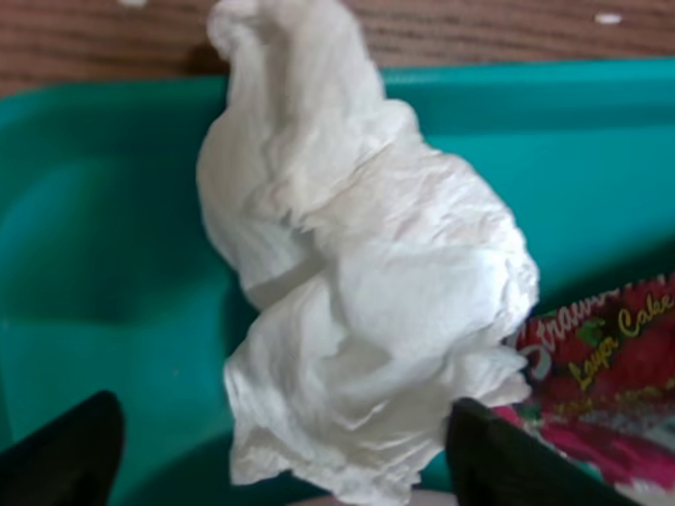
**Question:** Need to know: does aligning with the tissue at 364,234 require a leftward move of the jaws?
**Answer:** no

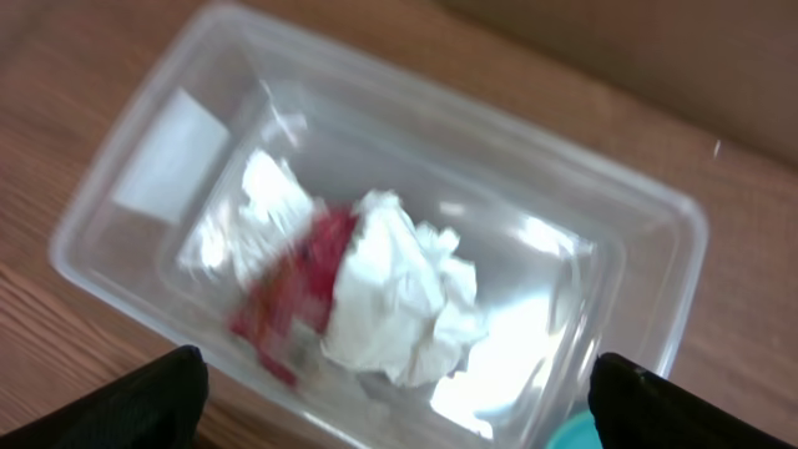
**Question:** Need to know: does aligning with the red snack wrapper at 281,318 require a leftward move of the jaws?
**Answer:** yes

